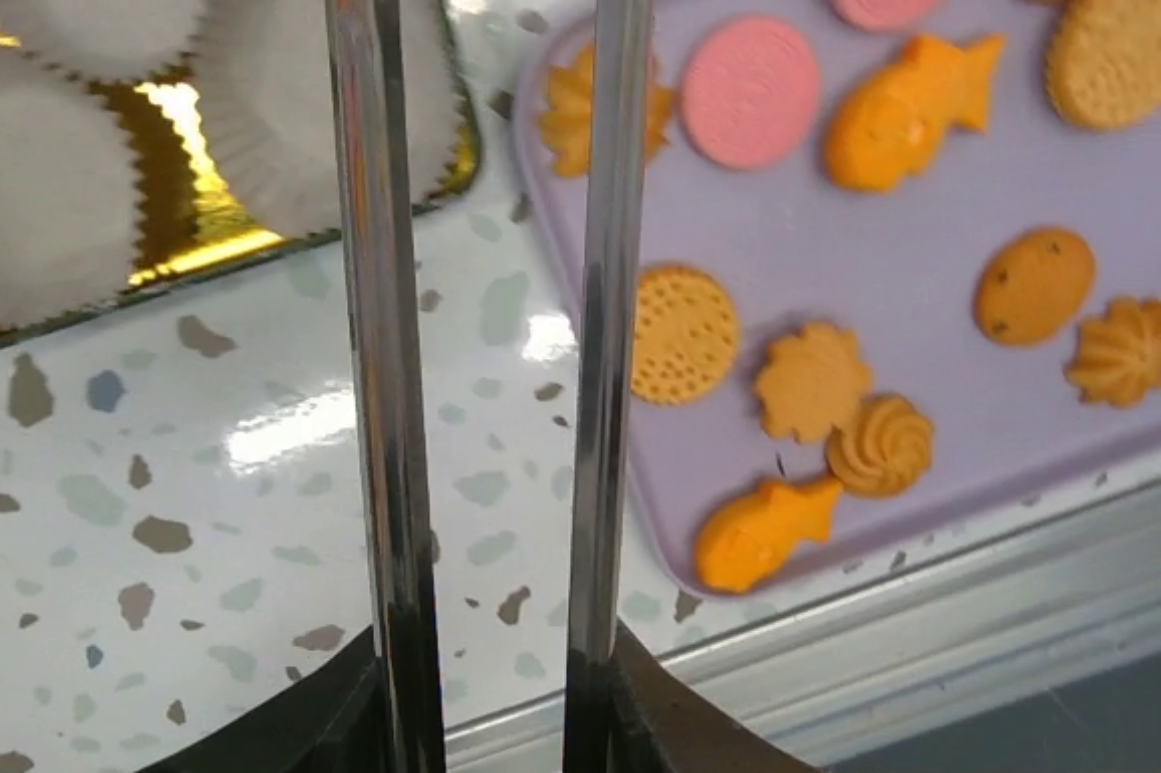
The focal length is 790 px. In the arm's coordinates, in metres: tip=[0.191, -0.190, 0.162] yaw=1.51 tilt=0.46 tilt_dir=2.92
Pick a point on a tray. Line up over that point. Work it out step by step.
Tray: at (796, 245)
Where the gripper would land: (487, 398)
Gap right in the picture ≈ 0.108 m
Gap up in the picture ≈ 0.054 m
Picture right, in the arm's axes = (cos(yaw), sin(yaw)) = (cos(1.51), sin(1.51)) = (0.061, 0.998)
Picture up, in the arm's axes = (-sin(yaw), cos(yaw)) = (-0.998, 0.061)
Move = gap right × picture right + gap up × picture up = 0.108 × (0.061, 0.998) + 0.054 × (-0.998, 0.061) = (-0.047, 0.111) m
Target = tip + move = (0.191, -0.190) + (-0.047, 0.111) = (0.144, -0.079) m
Distance to move = √((-0.047)² + 0.111²) = 0.121 m
Already lined up (within 0.02 m)? 0.121 ≥ 0.02, so no
